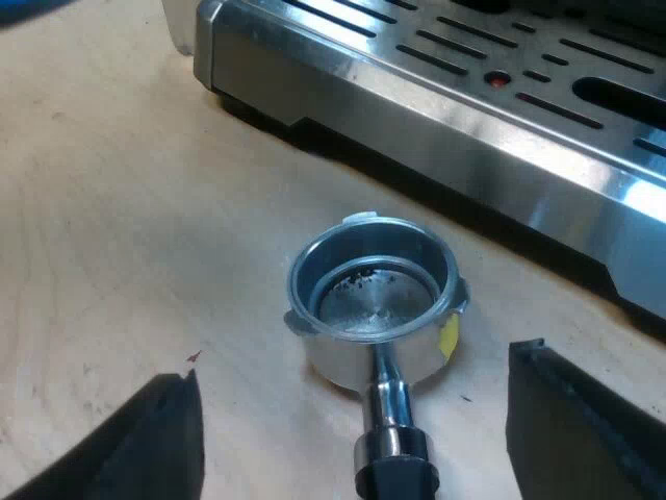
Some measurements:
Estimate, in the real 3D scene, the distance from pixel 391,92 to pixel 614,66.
94mm.
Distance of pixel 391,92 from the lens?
270mm.
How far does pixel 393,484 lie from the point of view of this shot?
187mm.
